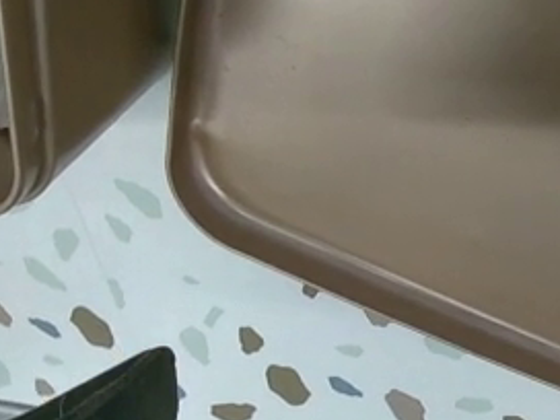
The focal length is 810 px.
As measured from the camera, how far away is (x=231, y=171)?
221mm

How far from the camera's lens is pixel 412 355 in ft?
0.78

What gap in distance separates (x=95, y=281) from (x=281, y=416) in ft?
0.25

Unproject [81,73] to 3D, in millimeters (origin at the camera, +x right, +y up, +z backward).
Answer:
(-38, 26, -168)

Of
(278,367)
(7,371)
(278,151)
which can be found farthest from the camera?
(7,371)

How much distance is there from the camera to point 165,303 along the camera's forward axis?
0.27 m

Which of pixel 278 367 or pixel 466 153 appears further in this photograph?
pixel 278 367

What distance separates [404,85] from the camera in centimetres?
18.7

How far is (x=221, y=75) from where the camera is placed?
0.20m

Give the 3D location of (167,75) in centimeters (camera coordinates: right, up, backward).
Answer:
(-2.7, 3.3, -21.2)

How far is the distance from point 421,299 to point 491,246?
0.03 m

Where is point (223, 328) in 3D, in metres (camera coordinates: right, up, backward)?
(-0.018, -0.038, -0.262)

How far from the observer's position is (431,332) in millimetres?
220

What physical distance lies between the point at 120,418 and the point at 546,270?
12.1 centimetres

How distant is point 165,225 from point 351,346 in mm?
66

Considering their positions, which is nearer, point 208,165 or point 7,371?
point 208,165

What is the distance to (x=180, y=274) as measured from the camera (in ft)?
0.84

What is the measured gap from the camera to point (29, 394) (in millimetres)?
331

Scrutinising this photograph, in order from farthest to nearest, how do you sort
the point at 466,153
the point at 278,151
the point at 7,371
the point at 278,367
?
the point at 7,371
the point at 278,367
the point at 278,151
the point at 466,153

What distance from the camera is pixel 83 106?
0.17 metres

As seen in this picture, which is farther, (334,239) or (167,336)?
(167,336)

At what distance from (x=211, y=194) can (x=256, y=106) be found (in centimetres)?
3.3
